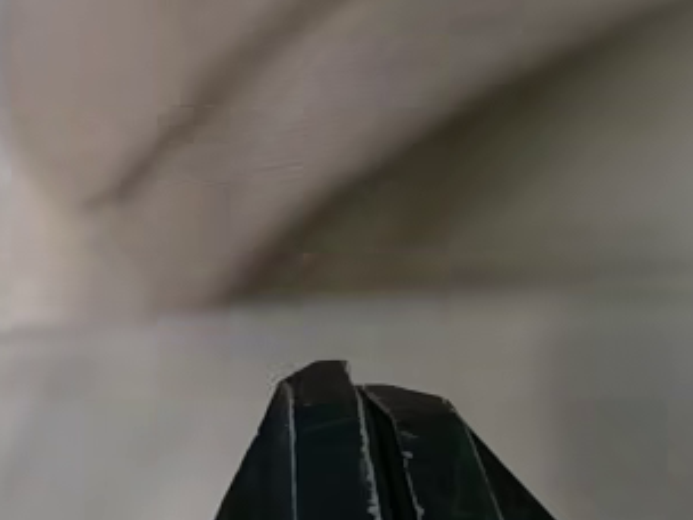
Quick one: depth of point (x=411, y=464)?
2.9 inches.

Give me the range from the camera to point (x=438, y=500).
2.8 inches.

What distance separates point (x=242, y=480) from point (x=411, y=464)?
0.6 inches.

